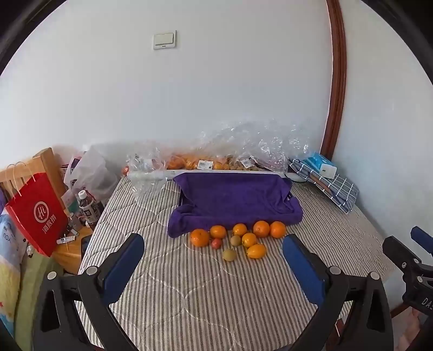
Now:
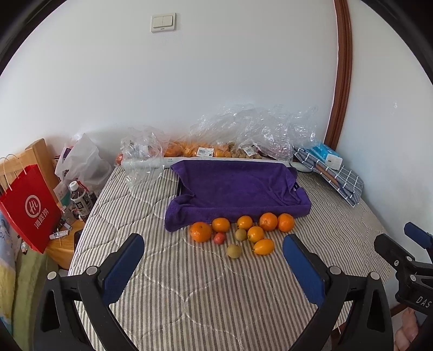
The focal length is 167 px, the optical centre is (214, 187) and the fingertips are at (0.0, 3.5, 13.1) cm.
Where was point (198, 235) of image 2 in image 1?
[197, 240]
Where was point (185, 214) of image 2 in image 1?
[186, 222]
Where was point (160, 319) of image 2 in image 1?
[162, 313]
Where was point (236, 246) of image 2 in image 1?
[231, 250]
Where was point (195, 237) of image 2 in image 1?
[194, 242]
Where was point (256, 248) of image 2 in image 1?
[249, 252]
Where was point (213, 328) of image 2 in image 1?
[209, 322]
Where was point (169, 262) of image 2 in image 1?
[171, 264]
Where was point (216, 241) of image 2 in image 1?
[213, 246]
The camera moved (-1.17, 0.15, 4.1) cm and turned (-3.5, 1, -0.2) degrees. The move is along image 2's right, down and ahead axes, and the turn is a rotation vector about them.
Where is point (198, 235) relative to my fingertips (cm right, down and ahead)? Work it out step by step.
Same point in image 1: (197, 240)
Lens distortion: small
Corrected for the turn = (197, 240) rotated by (3.5, -1, 0.2) degrees = (194, 229)
Parallax in y = 229 - 235 = -6 px, too small to triangulate
Estimated depth ≈ 30.1 cm
Right of the camera ≈ -2.9 cm
Down from the camera ≈ 8.9 cm
Offset = (right, down, depth) - fingertips = (-2.9, 8.9, 30.1) - (0.0, 3.5, 13.1) = (-2.9, 5.4, 17.0) cm
Between the fingers? no
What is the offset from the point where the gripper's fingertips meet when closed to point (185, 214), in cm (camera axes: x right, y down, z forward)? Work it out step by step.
Same point in image 1: (186, 222)
Lens distortion: small
Corrected for the turn = (186, 222) rotated by (3.5, -1, 0.2) degrees = (183, 211)
Parallax in y = 211 - 214 = -3 px, too small to triangulate
Estimated depth ≈ 33.7 cm
Right of the camera = (x - centre x) * depth / focal length = (185 - 214) * 33.7 / 167 = -5.9 cm
Down from the camera = (y - centre y) * depth / focal length = (214 - 187) * 33.7 / 167 = 5.4 cm
Offset = (right, down, depth) - fingertips = (-5.9, 5.4, 33.7) - (0.0, 3.5, 13.1) = (-5.9, 1.9, 20.6) cm
Between the fingers? no
